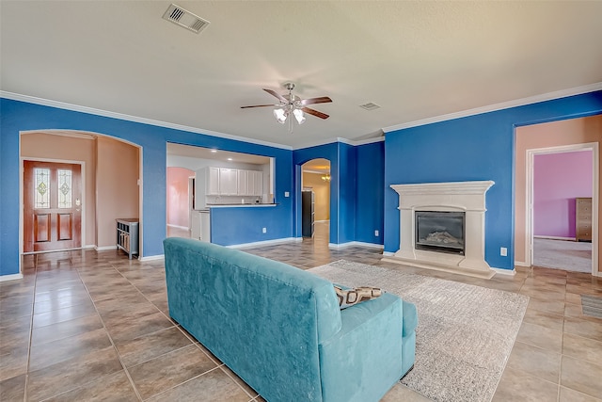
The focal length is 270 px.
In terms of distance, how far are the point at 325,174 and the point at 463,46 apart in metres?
10.5

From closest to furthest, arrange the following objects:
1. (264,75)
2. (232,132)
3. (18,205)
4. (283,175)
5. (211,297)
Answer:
(211,297), (264,75), (18,205), (232,132), (283,175)

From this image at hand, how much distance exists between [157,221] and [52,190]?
2995 millimetres

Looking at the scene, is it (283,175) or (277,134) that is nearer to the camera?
(277,134)

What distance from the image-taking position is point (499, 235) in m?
4.35

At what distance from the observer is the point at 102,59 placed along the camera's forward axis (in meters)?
2.88

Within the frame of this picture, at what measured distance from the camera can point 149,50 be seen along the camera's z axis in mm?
2693

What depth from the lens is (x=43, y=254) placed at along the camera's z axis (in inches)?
224

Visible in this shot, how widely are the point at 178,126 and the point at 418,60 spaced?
4.58 m

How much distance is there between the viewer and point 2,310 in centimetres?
285

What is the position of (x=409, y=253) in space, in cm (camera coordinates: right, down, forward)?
(213, 103, 525)

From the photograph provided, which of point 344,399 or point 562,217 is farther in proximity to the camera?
point 562,217

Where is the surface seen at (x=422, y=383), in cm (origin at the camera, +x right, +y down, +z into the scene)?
(80, 119, 175)

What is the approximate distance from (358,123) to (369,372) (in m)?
4.72

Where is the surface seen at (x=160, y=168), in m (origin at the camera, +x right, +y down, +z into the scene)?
(-2.79, -0.65, 5.30)

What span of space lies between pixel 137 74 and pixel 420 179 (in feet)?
16.1

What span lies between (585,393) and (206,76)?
4.31m

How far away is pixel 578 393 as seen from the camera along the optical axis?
167 centimetres

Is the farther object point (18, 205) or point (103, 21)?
point (18, 205)

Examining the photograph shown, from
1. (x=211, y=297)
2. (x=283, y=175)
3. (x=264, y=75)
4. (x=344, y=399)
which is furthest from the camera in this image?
(x=283, y=175)

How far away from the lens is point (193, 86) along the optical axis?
3549 mm

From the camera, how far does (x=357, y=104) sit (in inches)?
167

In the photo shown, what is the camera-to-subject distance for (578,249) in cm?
627
